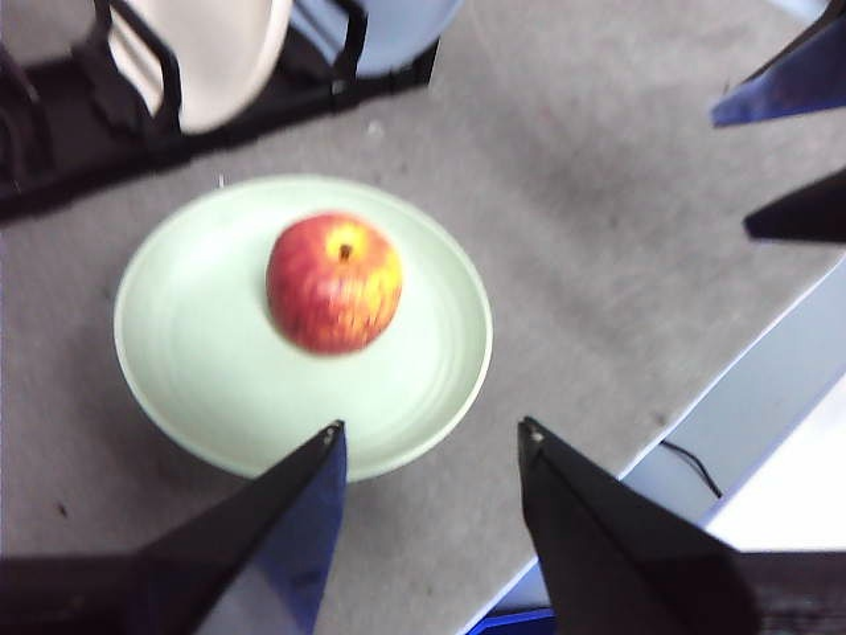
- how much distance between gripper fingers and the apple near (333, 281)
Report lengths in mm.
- 184 mm
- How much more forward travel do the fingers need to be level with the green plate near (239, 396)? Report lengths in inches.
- 7 in
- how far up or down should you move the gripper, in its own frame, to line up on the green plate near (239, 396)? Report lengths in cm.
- down by 8 cm
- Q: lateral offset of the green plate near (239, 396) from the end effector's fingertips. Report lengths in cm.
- left by 10 cm
